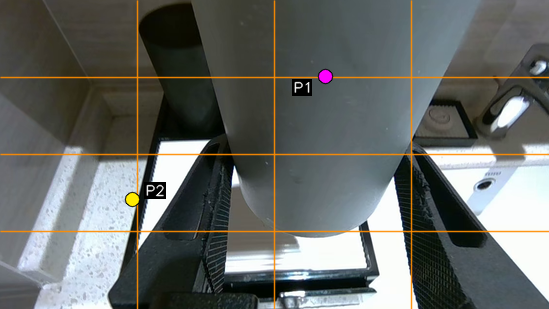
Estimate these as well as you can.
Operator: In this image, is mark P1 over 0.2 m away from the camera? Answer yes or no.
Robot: No
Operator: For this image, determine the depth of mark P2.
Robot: From the lens, mark P2 is about 0.381 m away.
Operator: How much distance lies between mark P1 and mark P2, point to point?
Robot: Going straight from mark P1 to mark P2 covers 0.370 m.
